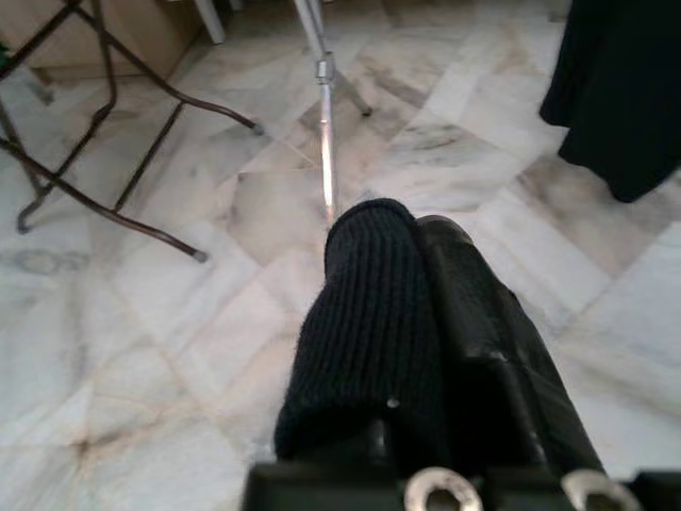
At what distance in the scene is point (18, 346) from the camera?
1041 millimetres

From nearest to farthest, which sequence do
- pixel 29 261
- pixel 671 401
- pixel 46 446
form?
pixel 671 401 → pixel 46 446 → pixel 29 261

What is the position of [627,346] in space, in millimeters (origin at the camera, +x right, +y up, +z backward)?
(540, -184, -800)

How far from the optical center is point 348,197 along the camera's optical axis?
1105 mm

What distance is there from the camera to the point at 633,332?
811 mm

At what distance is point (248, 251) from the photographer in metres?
1.059

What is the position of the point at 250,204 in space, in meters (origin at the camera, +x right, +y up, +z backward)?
(-0.234, 0.115, -1.144)

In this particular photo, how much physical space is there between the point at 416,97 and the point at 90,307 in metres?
1.058

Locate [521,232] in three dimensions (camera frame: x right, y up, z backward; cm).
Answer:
(40.8, 3.5, -95.7)

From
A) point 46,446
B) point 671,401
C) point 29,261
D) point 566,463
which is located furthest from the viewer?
point 29,261

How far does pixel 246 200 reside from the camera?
1.157 meters

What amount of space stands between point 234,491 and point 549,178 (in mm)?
959

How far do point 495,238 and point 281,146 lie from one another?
2.151 feet

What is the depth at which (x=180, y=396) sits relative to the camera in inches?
35.17

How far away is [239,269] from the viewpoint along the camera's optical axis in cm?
103.4

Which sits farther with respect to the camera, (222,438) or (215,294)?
(215,294)

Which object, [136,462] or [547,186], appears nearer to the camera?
[136,462]

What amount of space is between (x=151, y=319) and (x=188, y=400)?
22.9cm

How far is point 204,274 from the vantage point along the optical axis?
104.6 centimetres

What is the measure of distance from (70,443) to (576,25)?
1.294 m

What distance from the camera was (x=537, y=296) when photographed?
2.872 ft

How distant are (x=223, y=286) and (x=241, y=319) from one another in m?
0.102

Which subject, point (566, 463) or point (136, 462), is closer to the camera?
point (566, 463)
